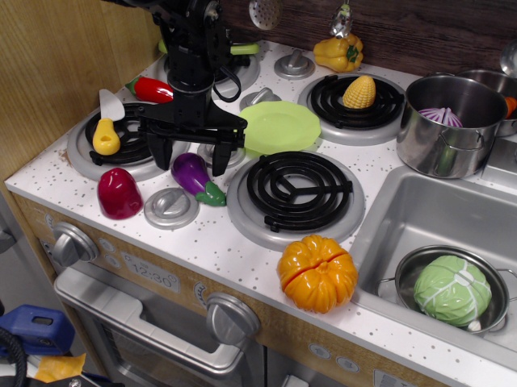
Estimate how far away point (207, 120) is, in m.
0.45
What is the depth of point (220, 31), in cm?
38.4
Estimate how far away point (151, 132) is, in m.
0.46
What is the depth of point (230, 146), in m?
0.46
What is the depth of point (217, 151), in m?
0.47
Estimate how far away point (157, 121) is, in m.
0.45
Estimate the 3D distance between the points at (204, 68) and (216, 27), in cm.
4.0
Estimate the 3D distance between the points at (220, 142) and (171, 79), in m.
0.07
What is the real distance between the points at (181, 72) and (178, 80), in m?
0.009
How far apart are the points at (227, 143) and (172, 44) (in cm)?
10.7
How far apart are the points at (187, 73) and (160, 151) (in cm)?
9.7
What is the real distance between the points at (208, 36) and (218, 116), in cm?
10.2
